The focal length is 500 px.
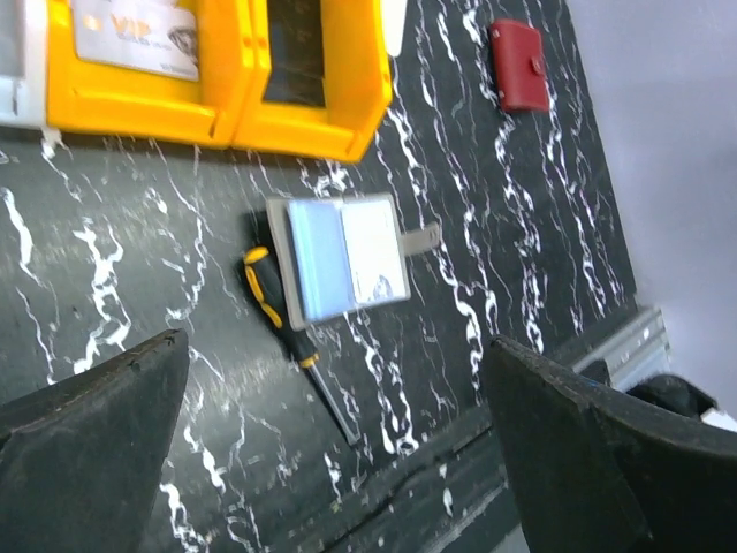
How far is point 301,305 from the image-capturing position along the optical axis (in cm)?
39.1

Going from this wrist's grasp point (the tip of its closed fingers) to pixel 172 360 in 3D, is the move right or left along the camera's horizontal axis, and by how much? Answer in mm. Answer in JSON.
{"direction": "left", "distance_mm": 42}

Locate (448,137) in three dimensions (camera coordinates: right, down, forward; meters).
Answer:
(0.088, -0.154, 0.559)

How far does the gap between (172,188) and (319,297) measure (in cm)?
14.0

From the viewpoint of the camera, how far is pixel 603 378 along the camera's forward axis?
0.712 m

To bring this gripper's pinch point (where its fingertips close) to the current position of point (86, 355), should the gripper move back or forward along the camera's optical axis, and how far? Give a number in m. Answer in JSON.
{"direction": "forward", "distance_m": 0.175}

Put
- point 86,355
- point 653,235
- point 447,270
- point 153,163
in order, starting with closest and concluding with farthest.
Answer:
point 86,355 < point 153,163 < point 447,270 < point 653,235

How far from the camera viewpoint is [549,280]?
654 mm

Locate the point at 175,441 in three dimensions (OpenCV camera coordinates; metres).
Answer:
(-0.141, 0.121, 0.354)

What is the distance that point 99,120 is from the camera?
0.308 meters

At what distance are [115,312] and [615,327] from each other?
26.61 inches

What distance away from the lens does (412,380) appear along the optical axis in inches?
19.60

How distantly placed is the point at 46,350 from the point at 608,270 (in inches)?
28.03

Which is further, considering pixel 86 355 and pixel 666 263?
pixel 666 263

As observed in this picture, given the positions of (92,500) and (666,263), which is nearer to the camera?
(92,500)

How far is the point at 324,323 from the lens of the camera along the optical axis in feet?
1.446

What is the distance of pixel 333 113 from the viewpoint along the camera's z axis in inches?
17.68

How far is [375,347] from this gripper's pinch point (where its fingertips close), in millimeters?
329

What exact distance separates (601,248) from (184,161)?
1.976 feet

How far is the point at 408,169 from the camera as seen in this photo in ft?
1.702

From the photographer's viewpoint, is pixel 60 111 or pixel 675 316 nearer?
pixel 60 111

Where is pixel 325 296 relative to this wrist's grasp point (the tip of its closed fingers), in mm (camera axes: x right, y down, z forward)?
(-25, -3, 254)

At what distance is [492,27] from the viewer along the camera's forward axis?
614 mm

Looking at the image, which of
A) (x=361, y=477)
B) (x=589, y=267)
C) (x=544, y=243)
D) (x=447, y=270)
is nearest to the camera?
(x=361, y=477)

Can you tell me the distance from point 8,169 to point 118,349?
0.136 m

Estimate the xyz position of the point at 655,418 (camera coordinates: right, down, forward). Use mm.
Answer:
(48, 24, 84)

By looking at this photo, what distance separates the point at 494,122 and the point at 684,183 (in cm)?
32.3
